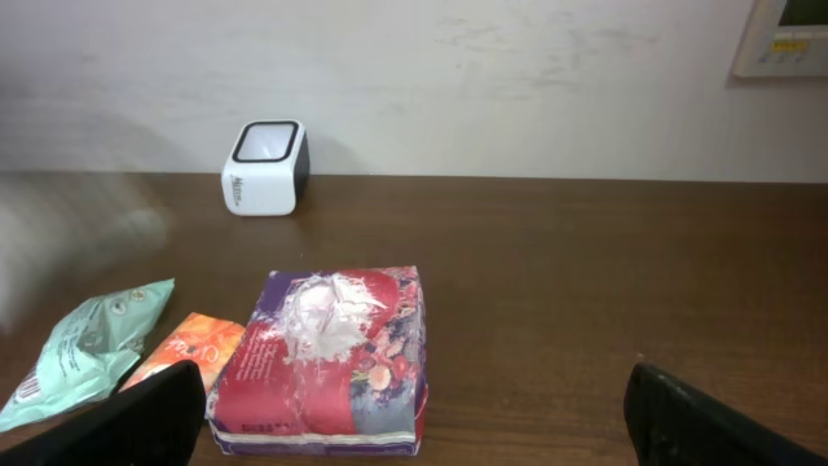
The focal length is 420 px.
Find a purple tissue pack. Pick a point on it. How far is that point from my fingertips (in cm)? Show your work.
Where the fingertips would meet: at (409, 385), depth ≈ 9.5 cm
Purple tissue pack: at (329, 356), depth ≈ 24.4 cm
Ahead = object depth - fingertip depth = 24.4 - 9.5 = 14.9 cm
Right of the fingertips ≈ -4.7 cm
Down from the fingertips ≈ 3.8 cm
Straight-line distance = √(ahead² + right² + down²) = √(14.9² + (-4.7)² + 3.8²) = 16.1 cm
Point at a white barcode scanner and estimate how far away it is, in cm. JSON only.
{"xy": [265, 165], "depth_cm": 51.5}
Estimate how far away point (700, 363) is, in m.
0.308
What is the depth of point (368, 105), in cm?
59.6
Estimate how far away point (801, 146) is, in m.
0.567
